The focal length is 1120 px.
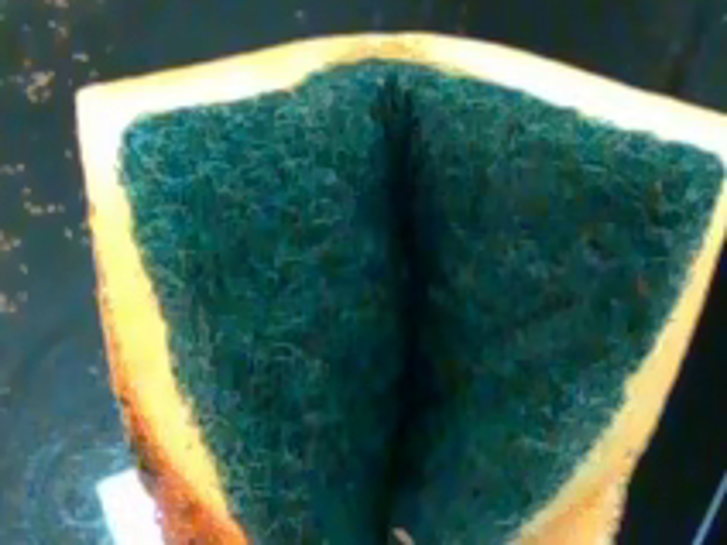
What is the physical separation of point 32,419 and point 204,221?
0.137 m

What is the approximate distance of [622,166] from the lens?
0.090m

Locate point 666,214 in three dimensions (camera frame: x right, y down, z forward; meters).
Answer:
(0.024, -0.005, 0.089)

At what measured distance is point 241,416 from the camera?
8.5cm

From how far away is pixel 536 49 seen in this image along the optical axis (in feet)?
0.652

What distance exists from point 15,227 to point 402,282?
5.30 inches

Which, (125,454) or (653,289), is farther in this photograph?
(125,454)

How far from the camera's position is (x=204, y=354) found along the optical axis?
0.088 m

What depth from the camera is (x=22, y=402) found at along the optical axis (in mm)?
214

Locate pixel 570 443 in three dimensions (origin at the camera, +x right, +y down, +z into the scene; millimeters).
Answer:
(16, 13, 85)

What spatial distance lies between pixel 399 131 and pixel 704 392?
0.119 metres

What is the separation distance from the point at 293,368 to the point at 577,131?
3.1 cm

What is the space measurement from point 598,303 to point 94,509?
0.153m

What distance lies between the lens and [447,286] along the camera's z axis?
9.1cm

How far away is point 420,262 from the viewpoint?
9.3 centimetres

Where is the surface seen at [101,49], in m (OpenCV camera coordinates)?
(-0.048, -0.041, 0.203)

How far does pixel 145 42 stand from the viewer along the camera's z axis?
0.202 metres

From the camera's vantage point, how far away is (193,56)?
202 mm
